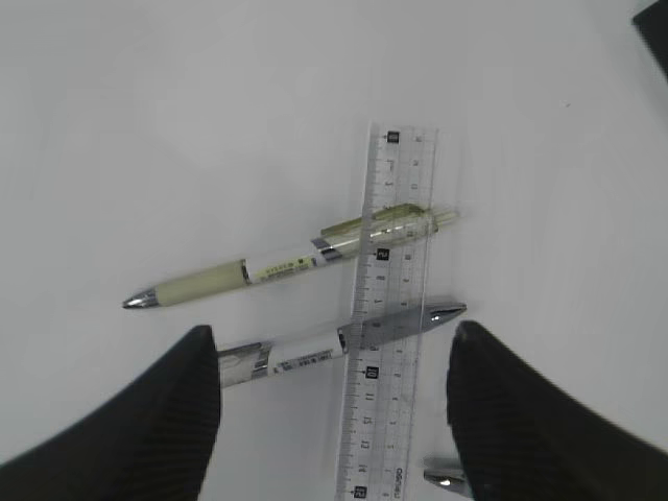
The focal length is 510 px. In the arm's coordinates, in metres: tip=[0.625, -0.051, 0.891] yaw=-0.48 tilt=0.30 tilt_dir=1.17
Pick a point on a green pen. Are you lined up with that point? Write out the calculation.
Green pen: at (287, 261)
Going straight down, the gripper lands at: (332, 260)
Gap right in the image ~ -0.019 m
Gap up in the image ~ 0.000 m
Image right, in the arm's axes = (cos(yaw), sin(yaw)) = (cos(-0.48), sin(-0.48)) = (0.887, -0.462)
Image up, in the arm's axes = (-sin(yaw), cos(yaw)) = (0.462, 0.887)
Move = gap right * image right + gap up * image up = -0.019 * (0.887, -0.462) + 0.000 * (0.462, 0.887) = (-0.017, 0.009) m
Goal = tip + move = (0.625, -0.051) + (-0.017, 0.009) = (0.608, -0.042) m
Distance to move = sqrt((-0.017)**2 + 0.009**2) = 0.019 m
Lined up (within 0.02 m)? 0.019 < 0.02, so yes
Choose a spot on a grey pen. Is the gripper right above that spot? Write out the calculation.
Grey pen: at (344, 338)
Going straight down, the gripper lands at: (332, 260)
Gap right in the image ~ 0.006 m
Gap up in the image ~ -0.033 m
Image right, in the arm's axes = (cos(yaw), sin(yaw)) = (cos(-0.48), sin(-0.48)) = (0.887, -0.462)
Image up, in the arm's axes = (-sin(yaw), cos(yaw)) = (0.462, 0.887)
Move = gap right * image right + gap up * image up = 0.006 * (0.887, -0.462) + (-0.033) * (0.462, 0.887) = (-0.010, -0.032) m
Goal = tip + move = (0.625, -0.051) + (-0.010, -0.032) = (0.615, -0.083) m
Distance to move = sqrt((-0.010)**2 + (-0.032)**2) = 0.034 m
Lined up (within 0.02 m)? 0.034 >= 0.02, so no
